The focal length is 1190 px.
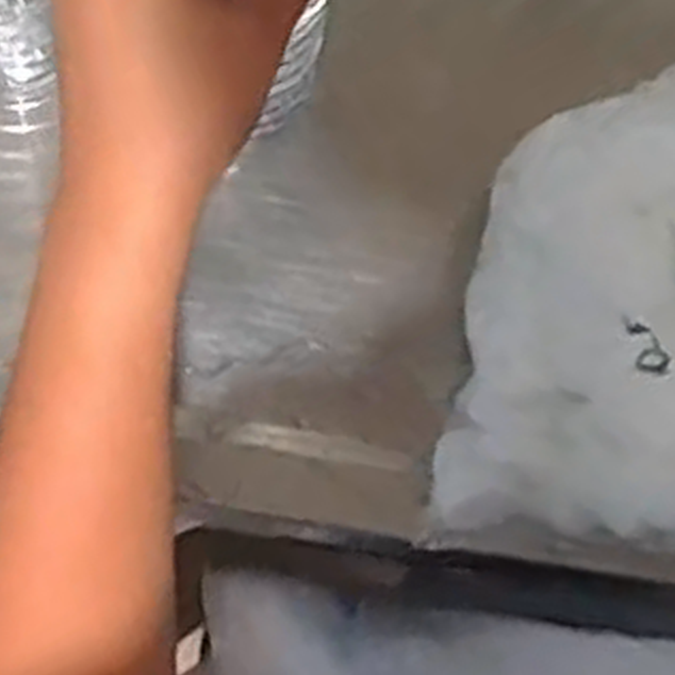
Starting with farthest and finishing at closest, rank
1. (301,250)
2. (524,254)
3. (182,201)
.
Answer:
(301,250), (524,254), (182,201)

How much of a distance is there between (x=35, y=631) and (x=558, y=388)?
0.724 ft

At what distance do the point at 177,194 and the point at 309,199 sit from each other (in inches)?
7.76

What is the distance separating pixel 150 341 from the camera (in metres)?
0.344

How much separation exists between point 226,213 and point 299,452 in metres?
0.107

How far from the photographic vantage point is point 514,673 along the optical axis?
0.424 metres

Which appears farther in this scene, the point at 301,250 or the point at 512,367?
the point at 301,250

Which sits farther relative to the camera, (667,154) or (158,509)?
(667,154)

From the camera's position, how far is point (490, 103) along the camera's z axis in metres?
0.561

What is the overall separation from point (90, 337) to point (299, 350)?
0.596 feet

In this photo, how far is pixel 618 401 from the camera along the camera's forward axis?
1.516 feet

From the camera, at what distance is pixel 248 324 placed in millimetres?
512

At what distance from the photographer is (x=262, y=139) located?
53.3 centimetres

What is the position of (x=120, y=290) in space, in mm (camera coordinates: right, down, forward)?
(-62, -13, 341)

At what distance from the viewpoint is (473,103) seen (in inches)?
22.06

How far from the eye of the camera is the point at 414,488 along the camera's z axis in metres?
0.513

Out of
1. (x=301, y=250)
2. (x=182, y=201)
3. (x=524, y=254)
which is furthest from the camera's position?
(x=301, y=250)

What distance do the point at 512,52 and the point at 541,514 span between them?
0.687 feet

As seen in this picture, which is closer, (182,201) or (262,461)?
(182,201)

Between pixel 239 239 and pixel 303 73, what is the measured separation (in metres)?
0.084

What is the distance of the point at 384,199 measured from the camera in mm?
546

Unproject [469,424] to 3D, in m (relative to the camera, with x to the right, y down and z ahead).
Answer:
(0.049, 0.032, 0.487)

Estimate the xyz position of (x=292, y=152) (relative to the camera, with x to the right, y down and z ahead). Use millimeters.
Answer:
(-20, -84, 537)
